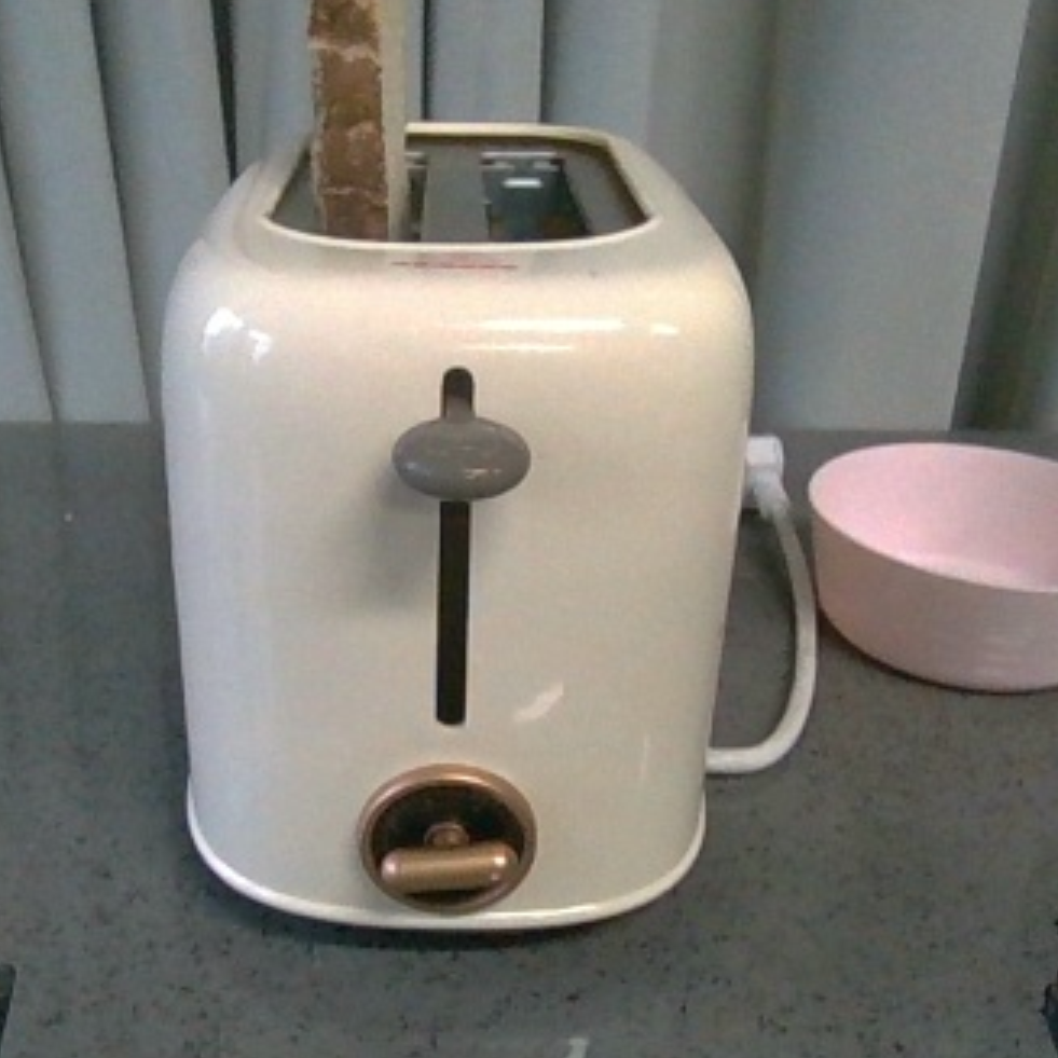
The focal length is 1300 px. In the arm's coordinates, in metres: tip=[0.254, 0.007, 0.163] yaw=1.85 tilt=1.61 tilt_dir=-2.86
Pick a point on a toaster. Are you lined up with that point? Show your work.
Toaster: at (457, 441)
Where the gripper would land if lowered vertically: below the image
Gap right in the image ≈ 0.004 m
Gap up in the image ≈ 0.133 m
Image right, in the arm's axes = (cos(yaw), sin(yaw)) = (cos(1.85), sin(1.85)) = (-0.276, 0.961)
Image up, in the arm's axes = (-sin(yaw), cos(yaw)) = (-0.961, -0.276)
Move = gap right × image right + gap up × image up = 0.004 × (-0.276, 0.961) + 0.133 × (-0.961, -0.276) = (-0.129, -0.033) m
Target = tip + move = (0.254, 0.007) + (-0.129, -0.033) = (0.125, -0.026) m
Length of the move = √((-0.129)² + (-0.033)²) = 0.133 m
Lined up (within 0.02 m)? 0.133 ≥ 0.02, so no
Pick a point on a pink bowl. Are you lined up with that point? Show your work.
Pink bowl: at (917, 577)
Where the gripper would land if lowered vertically: below the image
Gap right in the image ≈ 0.158 m
Gap up in the image ≈ 0.279 m
Image right, in the arm's axes = (cos(yaw), sin(yaw)) = (cos(1.85), sin(1.85)) = (-0.276, 0.961)
Image up, in the arm's axes = (-sin(yaw), cos(yaw)) = (-0.961, -0.276)
Move = gap right × image right + gap up × image up = 0.158 × (-0.276, 0.961) + 0.279 × (-0.961, -0.276) = (-0.312, 0.075) m
Target = tip + move = (0.254, 0.007) + (-0.312, 0.075) = (-0.058, 0.082) m
Length of the move = √((-0.312)² + 0.075²) = 0.321 m
Lined up (within 0.02 m)? 0.321 ≥ 0.02, so no
